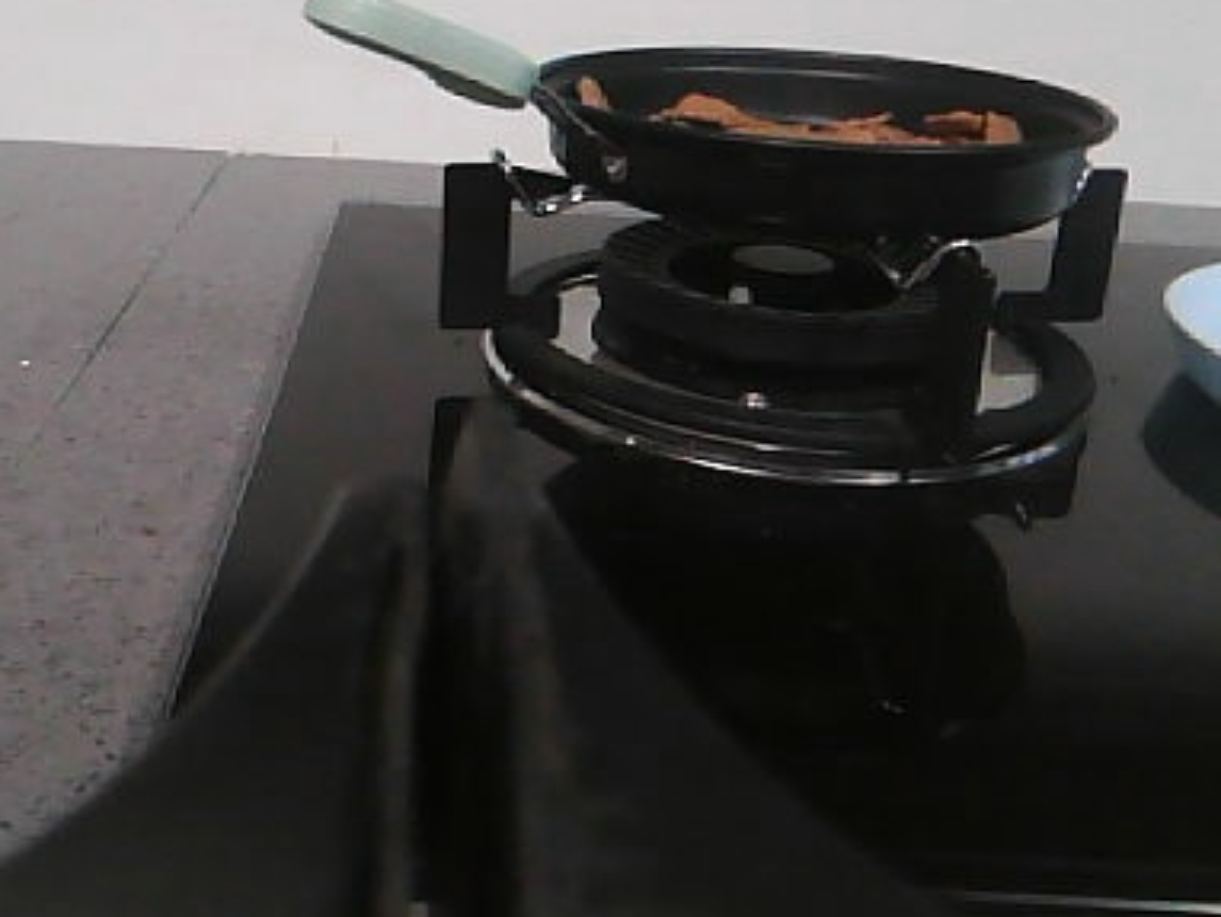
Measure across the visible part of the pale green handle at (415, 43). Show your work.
Physical span ≈ 6.0 cm
Endpoints: (308, 0), (530, 89)
Span in the image = √((530 - 308)² + (89 - 0)²) = 239 px
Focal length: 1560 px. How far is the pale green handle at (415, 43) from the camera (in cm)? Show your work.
Distance = focal length · physical span / span in the image = 1560 · 6.0 / 239 = 39.2 cm
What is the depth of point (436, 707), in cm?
10.8
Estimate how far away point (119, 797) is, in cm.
7.3
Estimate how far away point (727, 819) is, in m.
0.073
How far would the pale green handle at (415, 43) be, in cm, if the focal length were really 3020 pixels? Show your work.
Distance = focal length · physical span / span in the image = 3020 · 6.0 / 239 = 75.8 cm
